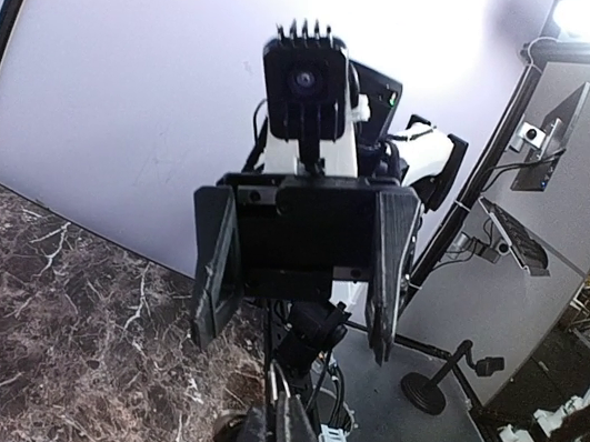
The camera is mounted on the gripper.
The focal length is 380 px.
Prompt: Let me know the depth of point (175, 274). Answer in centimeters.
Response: 67.8 centimeters

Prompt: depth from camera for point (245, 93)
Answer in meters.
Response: 0.652 meters

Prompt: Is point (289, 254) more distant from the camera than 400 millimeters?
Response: No

